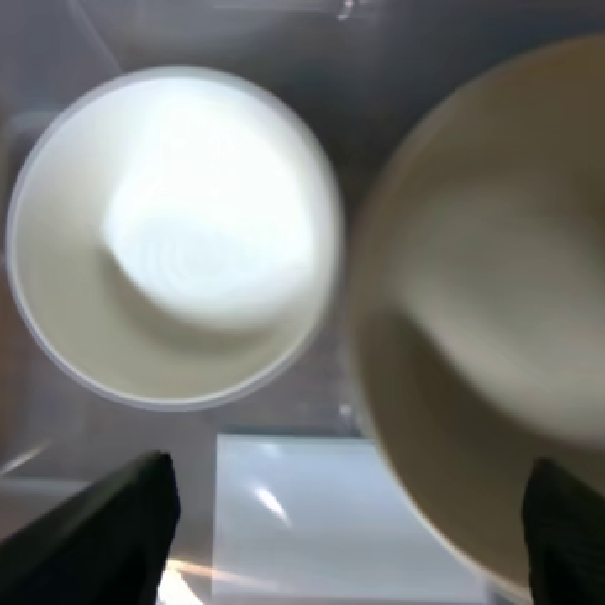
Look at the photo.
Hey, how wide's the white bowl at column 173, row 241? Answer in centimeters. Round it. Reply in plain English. Looks like 12 centimetres.
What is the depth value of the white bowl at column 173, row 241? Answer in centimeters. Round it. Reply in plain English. Maybe 22 centimetres.
